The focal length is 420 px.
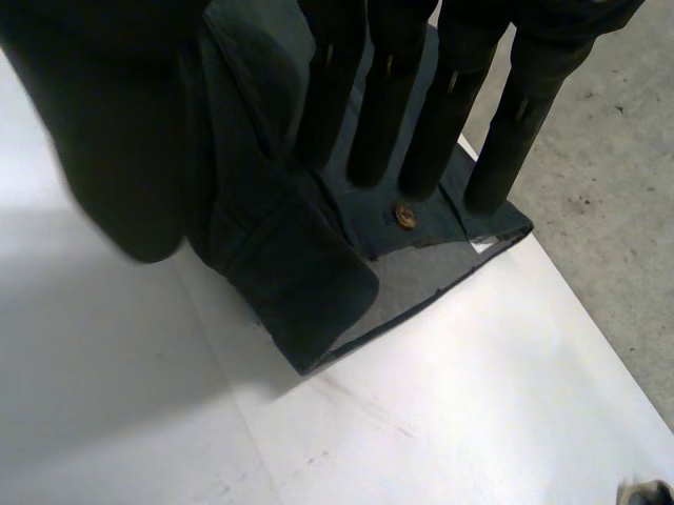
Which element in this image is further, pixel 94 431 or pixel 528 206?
pixel 528 206

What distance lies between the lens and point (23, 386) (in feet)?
0.328

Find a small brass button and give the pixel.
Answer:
(404, 216)

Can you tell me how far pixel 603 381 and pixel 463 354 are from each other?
0.900ft

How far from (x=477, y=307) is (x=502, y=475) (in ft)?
0.400

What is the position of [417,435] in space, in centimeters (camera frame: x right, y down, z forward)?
(3.8, 8.4, 18.7)

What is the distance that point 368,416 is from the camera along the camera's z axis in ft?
0.567

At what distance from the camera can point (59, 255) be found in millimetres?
123

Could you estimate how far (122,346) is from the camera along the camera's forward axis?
0.397 ft

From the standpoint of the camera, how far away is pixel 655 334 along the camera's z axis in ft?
1.708

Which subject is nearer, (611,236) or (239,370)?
(239,370)

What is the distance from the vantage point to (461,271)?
0.325 metres

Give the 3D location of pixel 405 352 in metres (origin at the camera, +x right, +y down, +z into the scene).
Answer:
(0.038, 0.054, 0.216)

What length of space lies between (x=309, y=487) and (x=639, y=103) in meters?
0.580

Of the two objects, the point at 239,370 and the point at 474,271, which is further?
the point at 474,271

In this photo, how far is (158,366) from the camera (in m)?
0.125

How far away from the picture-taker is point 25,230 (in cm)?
12.0

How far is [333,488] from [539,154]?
1.850 ft
